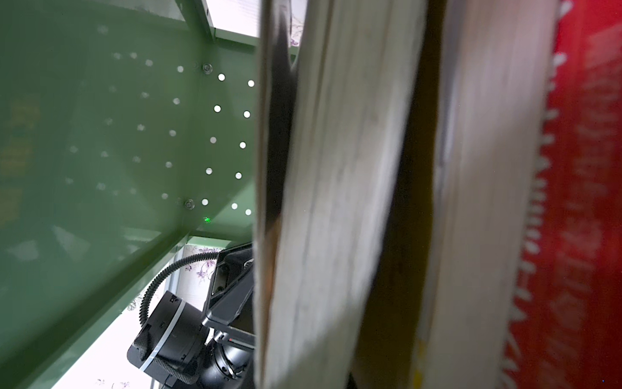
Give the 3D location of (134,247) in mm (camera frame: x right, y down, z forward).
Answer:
(-117, 33, 185)

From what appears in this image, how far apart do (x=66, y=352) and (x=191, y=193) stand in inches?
7.53

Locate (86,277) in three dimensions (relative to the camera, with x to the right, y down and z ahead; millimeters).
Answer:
(-108, 37, 134)

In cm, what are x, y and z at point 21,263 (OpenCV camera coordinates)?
(-9.6, 2.1, 9.0)

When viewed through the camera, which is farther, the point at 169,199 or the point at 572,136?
the point at 169,199

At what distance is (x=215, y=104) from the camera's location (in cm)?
28.3

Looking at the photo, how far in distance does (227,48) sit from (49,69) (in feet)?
0.719

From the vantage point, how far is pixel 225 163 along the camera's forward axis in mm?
292

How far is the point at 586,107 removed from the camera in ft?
0.189

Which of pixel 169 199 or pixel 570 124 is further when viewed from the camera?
pixel 169 199

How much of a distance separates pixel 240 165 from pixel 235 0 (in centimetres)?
17.7

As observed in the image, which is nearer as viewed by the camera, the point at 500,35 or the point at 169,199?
the point at 500,35

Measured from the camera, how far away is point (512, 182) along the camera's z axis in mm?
65

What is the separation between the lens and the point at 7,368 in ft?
0.294

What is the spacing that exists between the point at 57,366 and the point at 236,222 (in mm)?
200

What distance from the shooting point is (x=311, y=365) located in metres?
0.062

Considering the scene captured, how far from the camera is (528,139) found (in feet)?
0.208

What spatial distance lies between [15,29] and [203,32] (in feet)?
0.690

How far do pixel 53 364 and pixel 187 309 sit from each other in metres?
0.233

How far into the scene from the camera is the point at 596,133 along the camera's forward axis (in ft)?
0.186

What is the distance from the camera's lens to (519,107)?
6.2 centimetres
